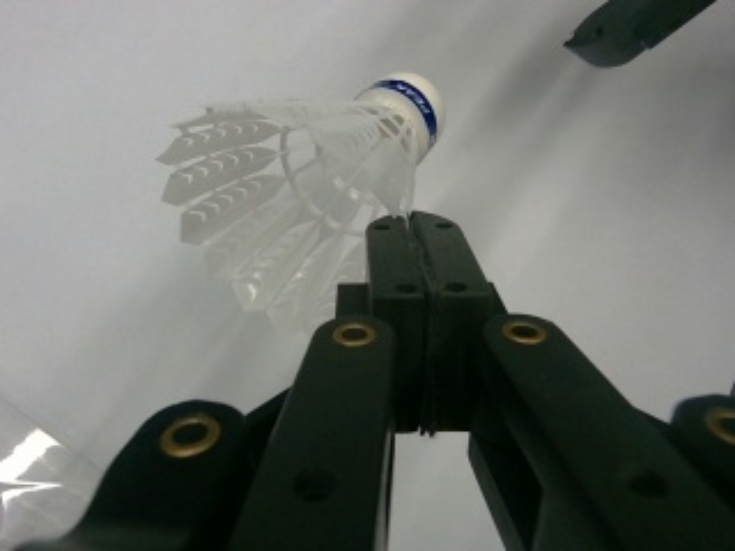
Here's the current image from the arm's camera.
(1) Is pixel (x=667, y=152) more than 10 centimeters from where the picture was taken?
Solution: Yep.
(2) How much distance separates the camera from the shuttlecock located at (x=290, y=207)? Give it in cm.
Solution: 16.5
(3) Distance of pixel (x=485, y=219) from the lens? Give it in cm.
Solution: 21.5
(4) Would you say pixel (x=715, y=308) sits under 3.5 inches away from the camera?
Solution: Nope.
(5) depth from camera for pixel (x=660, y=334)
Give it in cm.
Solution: 20.1
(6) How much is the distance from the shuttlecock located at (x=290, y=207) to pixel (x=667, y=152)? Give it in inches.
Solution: 7.5
